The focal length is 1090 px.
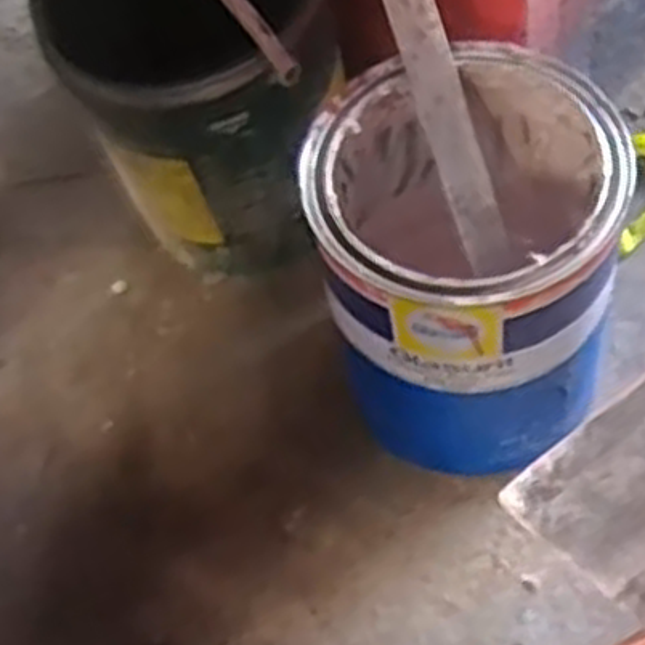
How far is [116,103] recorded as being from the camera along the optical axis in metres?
0.640

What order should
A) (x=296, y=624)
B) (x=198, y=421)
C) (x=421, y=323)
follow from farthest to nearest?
(x=198, y=421) → (x=296, y=624) → (x=421, y=323)

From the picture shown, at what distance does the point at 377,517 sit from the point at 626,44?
1.219 ft

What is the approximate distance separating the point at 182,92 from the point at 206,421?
0.227 meters

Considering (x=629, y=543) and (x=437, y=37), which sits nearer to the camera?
(x=629, y=543)

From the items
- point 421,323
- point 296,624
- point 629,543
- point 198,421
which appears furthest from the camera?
point 198,421

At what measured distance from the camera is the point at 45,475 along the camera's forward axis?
737 millimetres

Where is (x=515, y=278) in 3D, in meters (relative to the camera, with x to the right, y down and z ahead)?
(0.091, -0.021, 0.509)

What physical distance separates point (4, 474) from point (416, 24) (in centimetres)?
39.9

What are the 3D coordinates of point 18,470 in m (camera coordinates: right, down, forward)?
(-0.201, 0.099, 0.741)

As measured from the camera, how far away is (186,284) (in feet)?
2.601

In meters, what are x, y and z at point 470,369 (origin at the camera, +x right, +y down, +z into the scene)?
(0.077, 0.025, 0.563)

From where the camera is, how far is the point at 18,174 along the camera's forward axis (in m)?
0.859

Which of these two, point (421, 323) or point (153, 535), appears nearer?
point (421, 323)

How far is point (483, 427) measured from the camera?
2.220ft

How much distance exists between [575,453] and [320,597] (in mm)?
449

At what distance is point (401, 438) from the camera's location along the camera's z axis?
69.9 cm

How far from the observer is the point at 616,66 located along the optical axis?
2.538 feet

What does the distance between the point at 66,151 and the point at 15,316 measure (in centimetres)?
13.9

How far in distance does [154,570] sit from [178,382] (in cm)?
13.4

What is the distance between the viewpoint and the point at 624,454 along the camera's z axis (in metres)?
0.248

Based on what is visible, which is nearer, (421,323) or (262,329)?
(421,323)

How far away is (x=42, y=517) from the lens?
722 mm
